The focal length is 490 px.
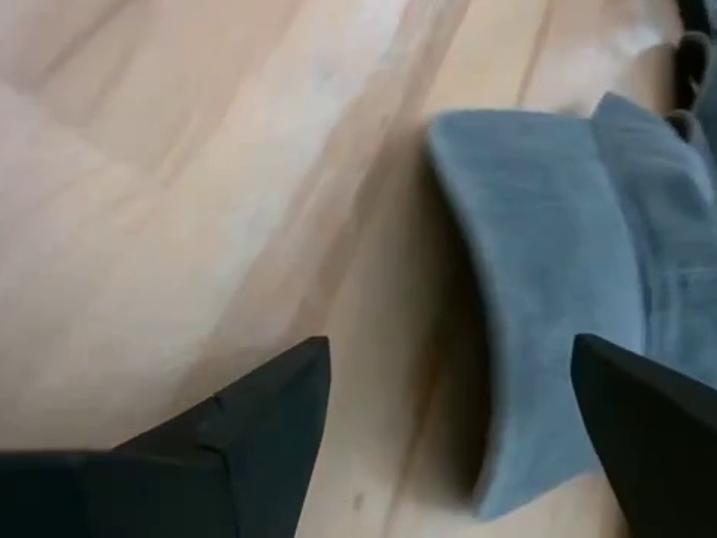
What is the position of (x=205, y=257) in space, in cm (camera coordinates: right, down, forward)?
(-3.2, -0.2, 10.5)

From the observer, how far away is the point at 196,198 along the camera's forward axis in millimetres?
105

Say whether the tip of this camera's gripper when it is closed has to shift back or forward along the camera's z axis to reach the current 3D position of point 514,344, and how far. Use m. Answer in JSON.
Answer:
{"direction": "forward", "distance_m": 0.021}

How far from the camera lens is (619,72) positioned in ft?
0.976

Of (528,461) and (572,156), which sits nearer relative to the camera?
(528,461)

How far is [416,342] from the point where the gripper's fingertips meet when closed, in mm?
38

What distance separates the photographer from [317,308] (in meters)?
0.122

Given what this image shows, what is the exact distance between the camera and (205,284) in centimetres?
10.4

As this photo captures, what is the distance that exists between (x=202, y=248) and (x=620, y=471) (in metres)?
0.092

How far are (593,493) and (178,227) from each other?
218 mm

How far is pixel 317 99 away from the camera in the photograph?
0.425 feet

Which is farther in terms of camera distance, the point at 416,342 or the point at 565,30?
the point at 565,30

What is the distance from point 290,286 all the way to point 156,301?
0.031 m

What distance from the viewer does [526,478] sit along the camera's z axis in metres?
0.138

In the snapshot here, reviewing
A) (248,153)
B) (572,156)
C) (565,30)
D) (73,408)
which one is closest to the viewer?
(73,408)

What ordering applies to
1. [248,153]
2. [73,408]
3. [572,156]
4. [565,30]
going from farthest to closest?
[565,30]
[572,156]
[248,153]
[73,408]

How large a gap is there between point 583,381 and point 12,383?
103 mm

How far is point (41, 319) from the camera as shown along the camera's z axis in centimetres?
8.5

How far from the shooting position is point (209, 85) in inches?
4.31

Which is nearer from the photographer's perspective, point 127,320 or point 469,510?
point 127,320

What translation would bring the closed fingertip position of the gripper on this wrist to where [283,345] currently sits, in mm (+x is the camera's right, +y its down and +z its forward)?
(-38, -1, 7)

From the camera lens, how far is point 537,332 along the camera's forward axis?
0.133m

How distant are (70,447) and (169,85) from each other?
0.233 feet

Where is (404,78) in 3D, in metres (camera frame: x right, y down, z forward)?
(0.015, -0.061, 0.154)

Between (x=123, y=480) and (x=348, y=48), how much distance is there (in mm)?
127

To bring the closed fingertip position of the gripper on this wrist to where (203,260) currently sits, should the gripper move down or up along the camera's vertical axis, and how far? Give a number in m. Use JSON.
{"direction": "up", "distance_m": 0.021}

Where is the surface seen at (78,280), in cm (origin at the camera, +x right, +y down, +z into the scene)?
(-4.9, 0.2, 8.9)
